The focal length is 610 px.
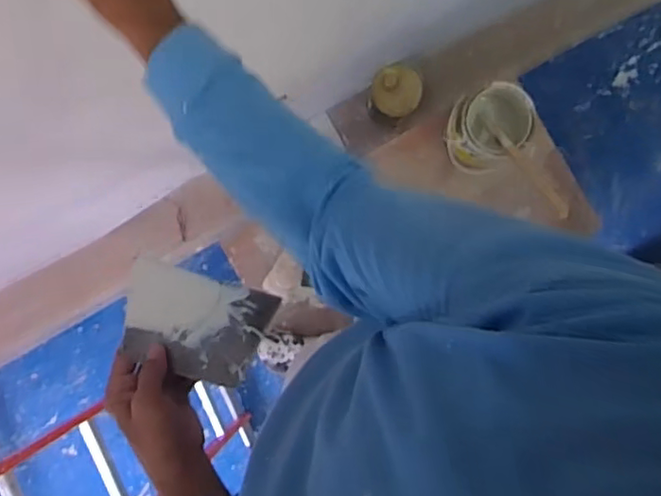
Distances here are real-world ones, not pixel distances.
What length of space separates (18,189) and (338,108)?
113.0 cm

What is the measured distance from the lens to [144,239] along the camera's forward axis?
2.245 meters

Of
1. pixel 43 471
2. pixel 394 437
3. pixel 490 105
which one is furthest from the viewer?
pixel 43 471

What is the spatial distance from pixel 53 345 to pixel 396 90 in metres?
1.576

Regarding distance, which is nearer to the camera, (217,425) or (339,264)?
(339,264)

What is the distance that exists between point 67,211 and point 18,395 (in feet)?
2.433

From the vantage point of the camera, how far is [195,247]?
2266 millimetres

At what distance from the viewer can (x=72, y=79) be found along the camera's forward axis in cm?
194.2

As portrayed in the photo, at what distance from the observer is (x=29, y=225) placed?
210.6 cm

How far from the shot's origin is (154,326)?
0.594m

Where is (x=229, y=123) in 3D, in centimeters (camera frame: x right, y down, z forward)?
(-7.4, -9.2, 45.0)

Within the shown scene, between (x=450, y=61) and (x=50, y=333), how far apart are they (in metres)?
1.763

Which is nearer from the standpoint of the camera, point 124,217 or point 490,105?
point 490,105

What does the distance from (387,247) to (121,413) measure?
12.73 inches

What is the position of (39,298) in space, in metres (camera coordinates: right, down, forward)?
(-1.069, 0.186, 2.229)

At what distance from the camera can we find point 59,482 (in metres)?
2.301

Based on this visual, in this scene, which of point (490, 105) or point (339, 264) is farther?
point (490, 105)

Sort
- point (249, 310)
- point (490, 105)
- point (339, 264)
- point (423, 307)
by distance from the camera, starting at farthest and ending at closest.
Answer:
point (490, 105), point (249, 310), point (339, 264), point (423, 307)

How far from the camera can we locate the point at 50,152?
201.5 centimetres

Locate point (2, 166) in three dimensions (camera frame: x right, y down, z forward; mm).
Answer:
(-1069, -266, 1975)

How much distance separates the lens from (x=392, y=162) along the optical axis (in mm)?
1638

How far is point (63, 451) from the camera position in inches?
90.87

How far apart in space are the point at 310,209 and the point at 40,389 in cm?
222.2
